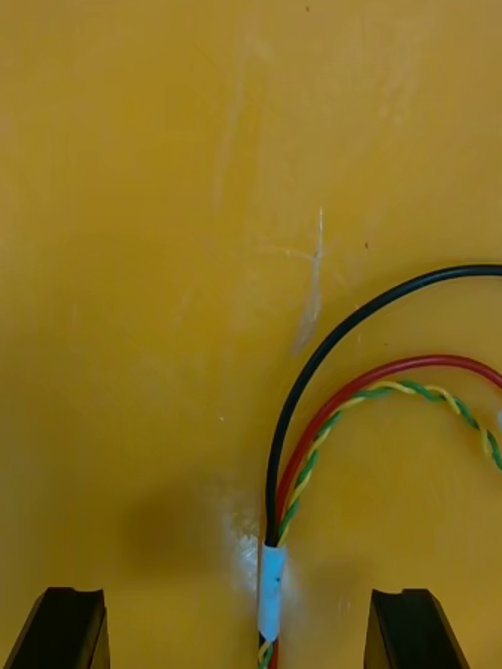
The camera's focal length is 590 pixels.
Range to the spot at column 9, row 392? Maybe 10.2 cm.
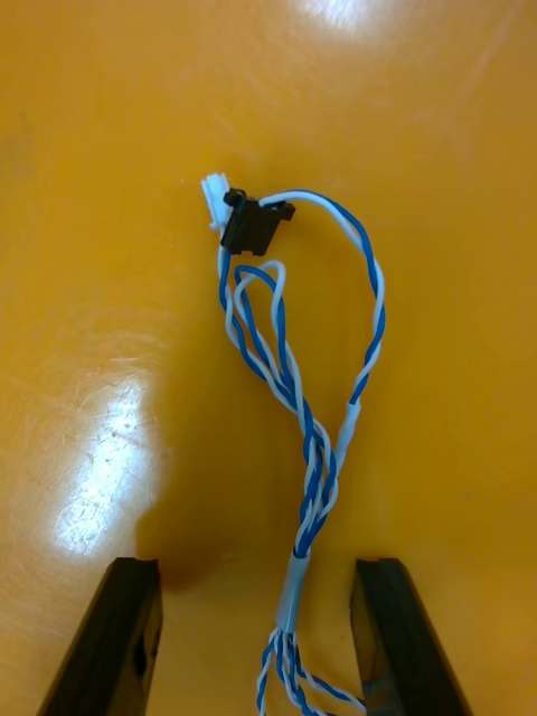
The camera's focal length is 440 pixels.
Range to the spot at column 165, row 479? Maybe 9.9 cm.
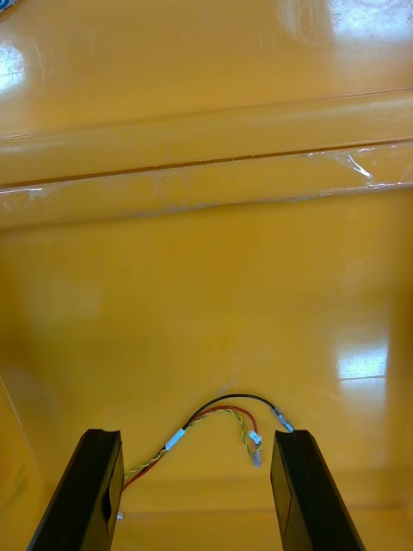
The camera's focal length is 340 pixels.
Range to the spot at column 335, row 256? Maybe 20.0 cm.
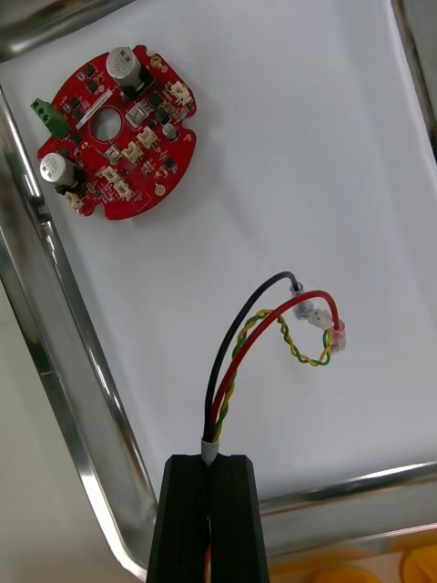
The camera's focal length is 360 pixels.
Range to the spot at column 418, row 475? Maybe 20.3 cm.
